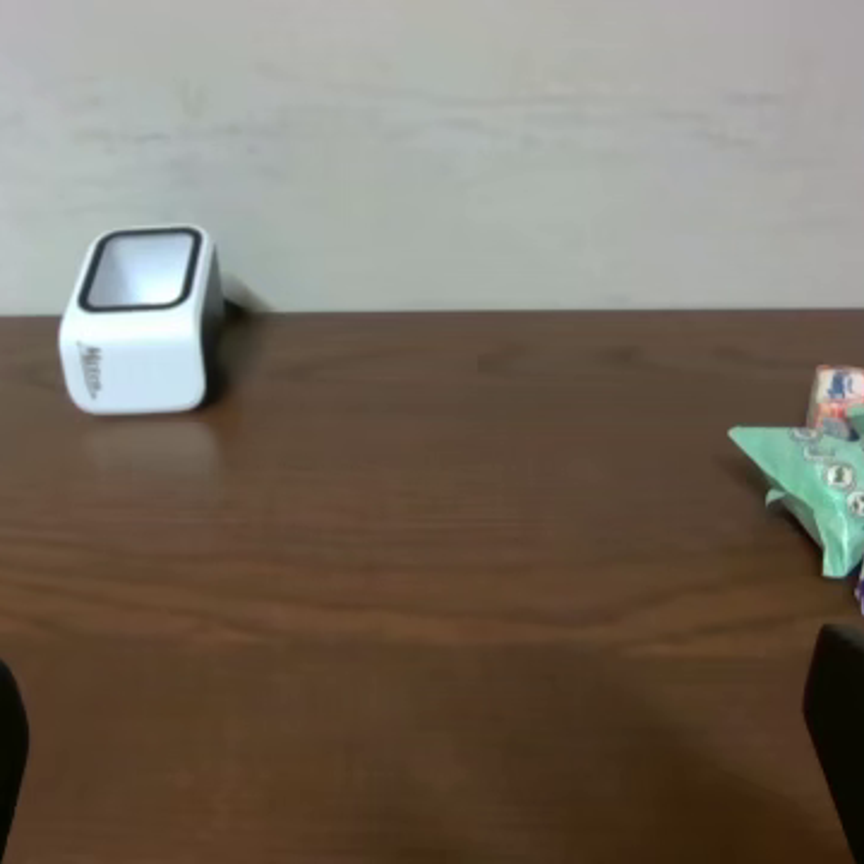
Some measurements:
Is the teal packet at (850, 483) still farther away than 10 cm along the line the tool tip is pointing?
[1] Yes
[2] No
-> 1
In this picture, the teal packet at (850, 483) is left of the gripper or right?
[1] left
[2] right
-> 2
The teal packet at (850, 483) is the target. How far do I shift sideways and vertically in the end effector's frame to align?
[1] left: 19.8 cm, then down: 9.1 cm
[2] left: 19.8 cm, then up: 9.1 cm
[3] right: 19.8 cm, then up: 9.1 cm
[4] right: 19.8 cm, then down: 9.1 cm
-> 4
